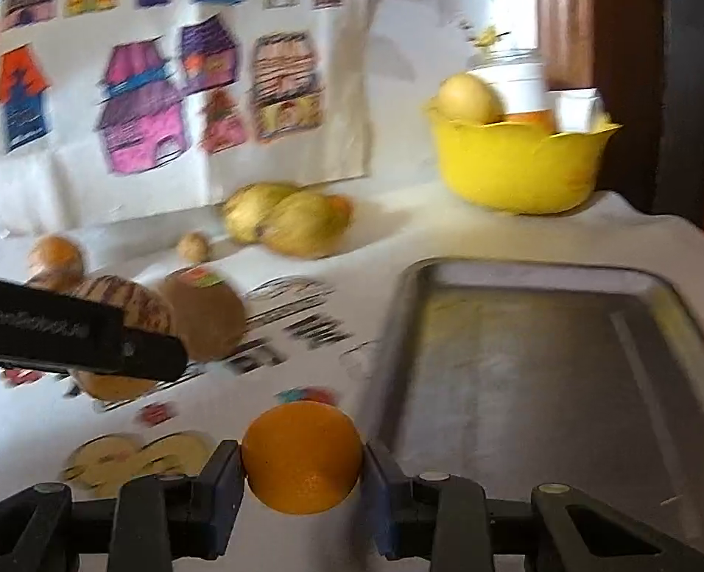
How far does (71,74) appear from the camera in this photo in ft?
1.213

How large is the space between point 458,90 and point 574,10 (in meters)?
0.226

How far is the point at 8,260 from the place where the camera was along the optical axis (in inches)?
15.30

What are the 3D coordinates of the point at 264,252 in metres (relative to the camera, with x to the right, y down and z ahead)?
(-0.073, -0.028, 0.461)

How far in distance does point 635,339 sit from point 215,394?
25.9cm

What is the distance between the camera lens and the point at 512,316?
355 millimetres

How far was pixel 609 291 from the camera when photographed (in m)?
0.380

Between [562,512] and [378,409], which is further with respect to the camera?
[378,409]

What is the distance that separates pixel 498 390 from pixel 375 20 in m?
0.422

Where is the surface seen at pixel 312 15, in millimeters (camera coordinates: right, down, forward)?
(-33, -260, 486)

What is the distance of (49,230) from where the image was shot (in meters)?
0.380

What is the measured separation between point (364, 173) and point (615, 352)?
14.06 inches

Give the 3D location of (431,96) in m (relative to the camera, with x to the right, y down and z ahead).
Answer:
(0.096, -0.222, 0.618)

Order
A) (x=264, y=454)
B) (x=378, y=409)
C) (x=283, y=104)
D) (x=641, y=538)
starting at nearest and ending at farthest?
(x=641, y=538) < (x=264, y=454) < (x=378, y=409) < (x=283, y=104)

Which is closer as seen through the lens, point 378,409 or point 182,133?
point 378,409

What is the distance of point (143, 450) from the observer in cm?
24.2

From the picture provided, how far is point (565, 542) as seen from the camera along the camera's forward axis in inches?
2.76

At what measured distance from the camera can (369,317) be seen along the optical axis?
362 mm

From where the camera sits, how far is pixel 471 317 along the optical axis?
1.171 ft

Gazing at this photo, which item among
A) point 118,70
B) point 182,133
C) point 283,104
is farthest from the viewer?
point 283,104

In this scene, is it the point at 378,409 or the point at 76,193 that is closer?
the point at 378,409

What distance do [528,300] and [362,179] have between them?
27.7cm

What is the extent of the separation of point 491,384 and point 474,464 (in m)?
0.064
